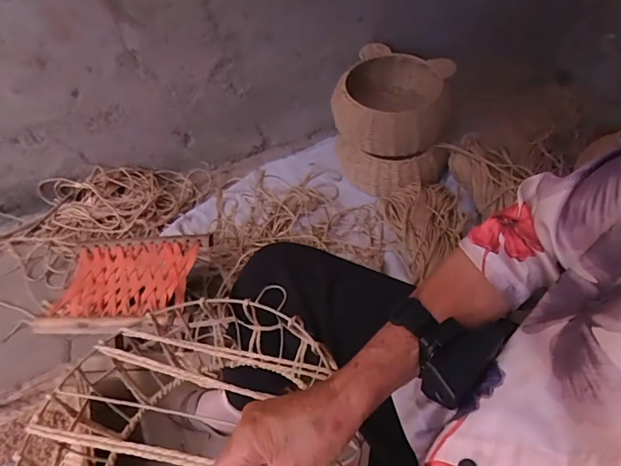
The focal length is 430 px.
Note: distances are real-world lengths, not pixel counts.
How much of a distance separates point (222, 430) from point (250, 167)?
0.855 metres

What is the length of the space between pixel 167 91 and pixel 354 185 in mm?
568

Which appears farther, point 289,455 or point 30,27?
point 30,27

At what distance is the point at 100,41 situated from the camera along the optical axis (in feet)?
3.389

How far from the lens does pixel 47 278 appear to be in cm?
115.2

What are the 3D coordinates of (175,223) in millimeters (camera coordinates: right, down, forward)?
(-368, -25, 1216)

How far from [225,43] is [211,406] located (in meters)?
0.880

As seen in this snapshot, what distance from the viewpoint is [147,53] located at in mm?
1083

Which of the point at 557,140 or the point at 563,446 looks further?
the point at 557,140

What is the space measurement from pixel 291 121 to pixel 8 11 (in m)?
0.726

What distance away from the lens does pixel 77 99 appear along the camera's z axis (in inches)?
43.84

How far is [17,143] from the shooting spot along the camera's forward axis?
1157mm

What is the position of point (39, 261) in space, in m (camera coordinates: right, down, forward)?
(-0.700, 0.073, 1.179)

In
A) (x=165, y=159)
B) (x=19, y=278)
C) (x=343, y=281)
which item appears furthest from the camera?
(x=165, y=159)

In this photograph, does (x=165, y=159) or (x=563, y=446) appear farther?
(x=165, y=159)

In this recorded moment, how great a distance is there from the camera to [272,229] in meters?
1.161

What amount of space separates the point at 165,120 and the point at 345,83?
0.520m

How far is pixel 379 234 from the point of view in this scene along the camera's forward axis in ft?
3.713

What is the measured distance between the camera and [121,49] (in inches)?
41.73

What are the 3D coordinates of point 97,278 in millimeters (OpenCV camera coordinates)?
(-439, 94, 931)

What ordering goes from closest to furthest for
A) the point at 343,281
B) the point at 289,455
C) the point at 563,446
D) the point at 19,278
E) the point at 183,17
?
the point at 563,446, the point at 289,455, the point at 343,281, the point at 183,17, the point at 19,278

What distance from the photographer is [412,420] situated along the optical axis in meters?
0.388

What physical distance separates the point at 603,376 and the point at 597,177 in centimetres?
14.4
